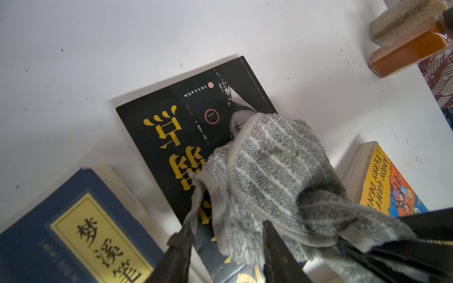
(1) When the blue book near (x=81, y=239) is pulled away from the black book near (x=186, y=119), which side of the blue book near (x=81, y=239) goes first, right or left?
A. right B. left
Solution: B.
(2) Turning the image 90 degrees counterclockwise, in which half would the blue book near (x=81, y=239) land, bottom or top?
A. bottom B. top
Solution: A.
(3) Compared with the black book near (x=186, y=119), does the blue book near (x=81, y=239) have more room between it and the photo's top edge?
A. no B. yes
Solution: B.
